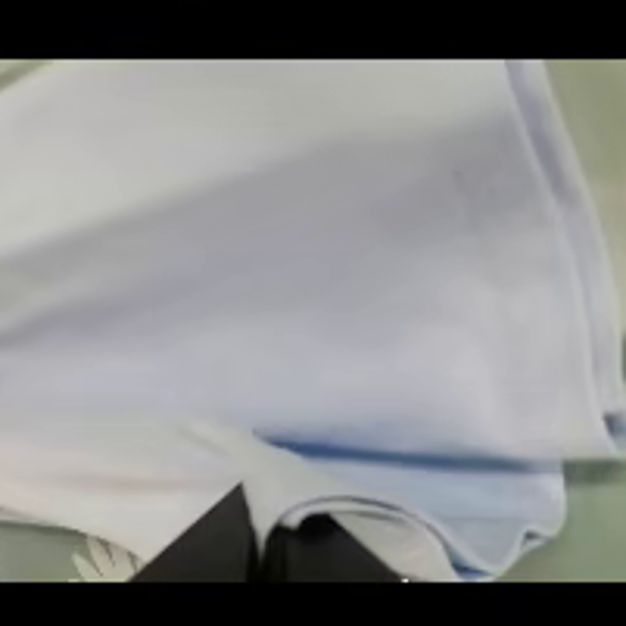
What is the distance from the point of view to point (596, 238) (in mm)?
200

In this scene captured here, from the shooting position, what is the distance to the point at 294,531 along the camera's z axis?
0.154 meters

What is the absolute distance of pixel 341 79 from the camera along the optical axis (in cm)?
22.0

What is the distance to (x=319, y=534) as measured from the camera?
151mm

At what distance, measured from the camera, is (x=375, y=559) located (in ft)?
0.460

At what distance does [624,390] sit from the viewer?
0.679 ft

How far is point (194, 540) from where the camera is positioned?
0.474ft

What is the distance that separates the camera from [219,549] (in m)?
0.140

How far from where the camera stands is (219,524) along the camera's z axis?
15.4 cm
